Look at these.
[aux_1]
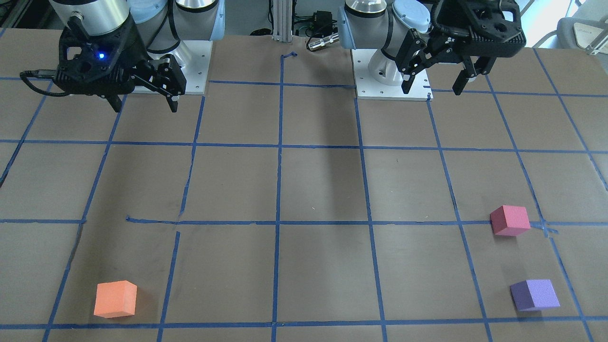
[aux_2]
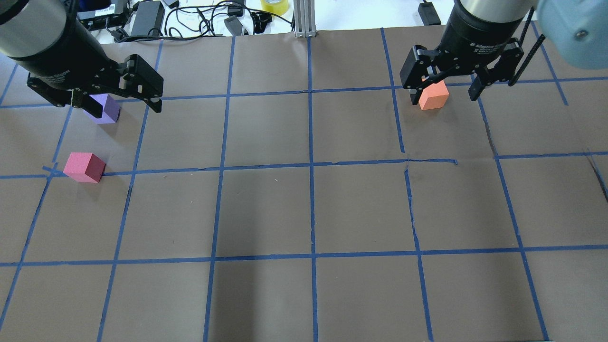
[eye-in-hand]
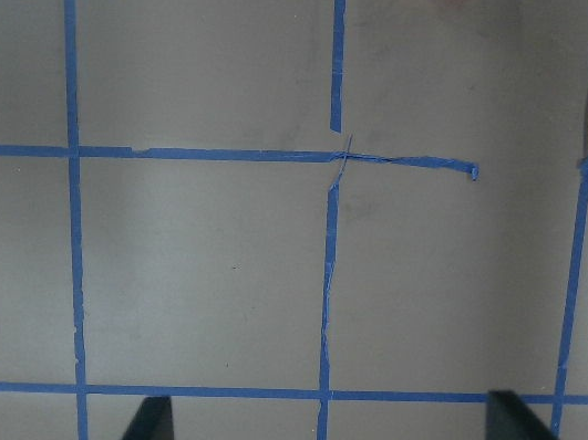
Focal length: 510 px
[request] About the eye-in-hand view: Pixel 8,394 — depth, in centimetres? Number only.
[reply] 51.5
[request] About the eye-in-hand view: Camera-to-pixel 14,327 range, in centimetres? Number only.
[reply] 50.4
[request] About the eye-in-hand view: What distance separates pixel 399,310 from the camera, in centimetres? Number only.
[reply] 50.5
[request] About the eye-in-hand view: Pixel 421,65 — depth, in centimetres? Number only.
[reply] 46.9
